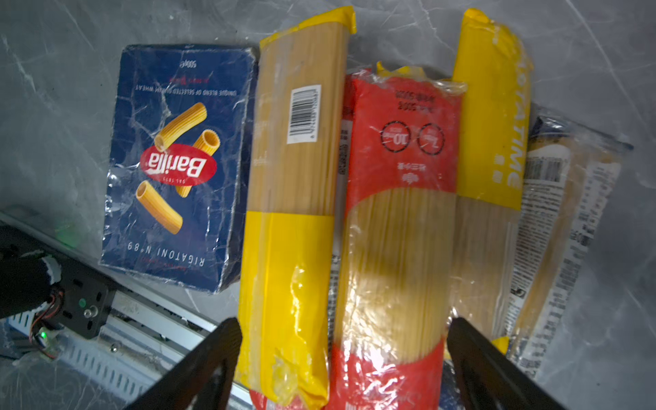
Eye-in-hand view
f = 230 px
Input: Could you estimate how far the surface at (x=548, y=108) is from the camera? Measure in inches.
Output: Close to 9 inches.
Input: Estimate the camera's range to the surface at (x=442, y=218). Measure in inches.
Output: That's 6 inches.
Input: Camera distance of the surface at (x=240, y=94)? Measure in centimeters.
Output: About 20 centimeters.
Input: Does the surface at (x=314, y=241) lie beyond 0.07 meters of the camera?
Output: yes
